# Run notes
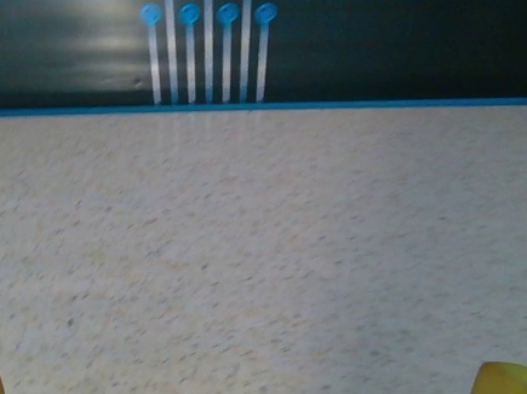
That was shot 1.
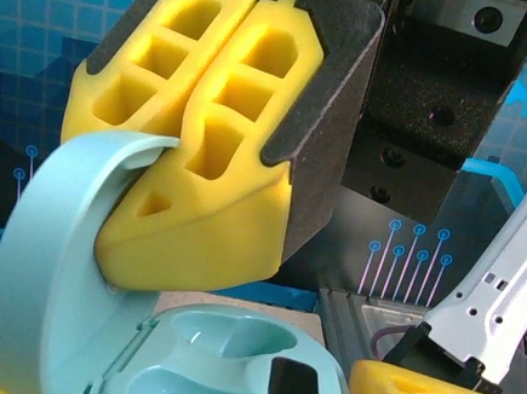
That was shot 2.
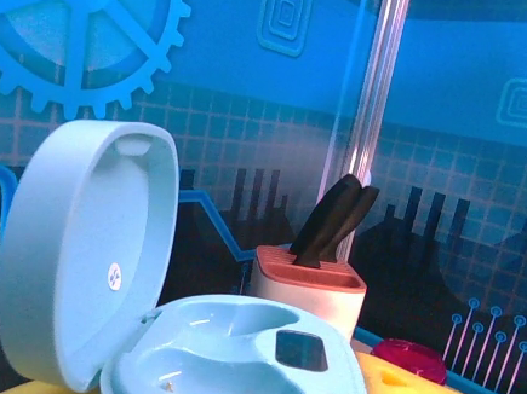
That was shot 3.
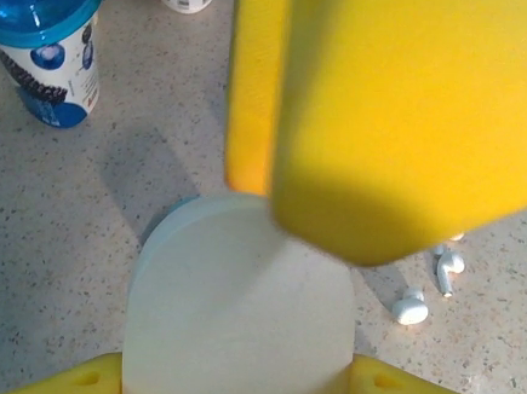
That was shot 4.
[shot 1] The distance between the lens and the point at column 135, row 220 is 35.9 cm.
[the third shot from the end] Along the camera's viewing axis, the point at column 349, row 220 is 68.9 cm out.
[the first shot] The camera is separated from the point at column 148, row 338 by 28.3 cm.
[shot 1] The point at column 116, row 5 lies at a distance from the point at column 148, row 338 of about 31.7 cm.
